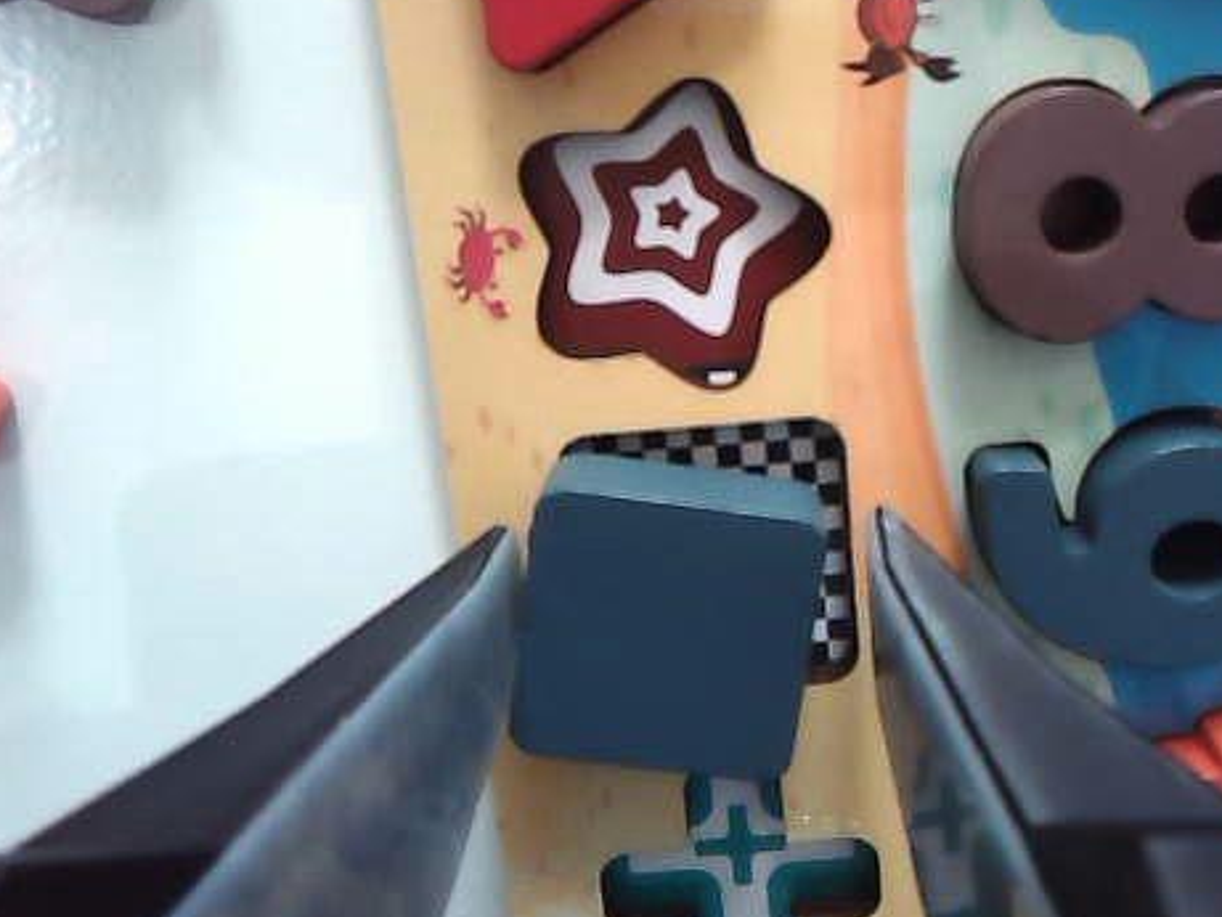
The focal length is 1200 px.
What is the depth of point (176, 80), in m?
0.13
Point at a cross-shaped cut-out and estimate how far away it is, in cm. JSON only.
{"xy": [743, 883], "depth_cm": 16.4}
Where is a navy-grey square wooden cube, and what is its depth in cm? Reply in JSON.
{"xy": [674, 573], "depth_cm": 11.6}
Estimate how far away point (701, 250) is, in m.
0.14
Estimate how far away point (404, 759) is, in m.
0.08
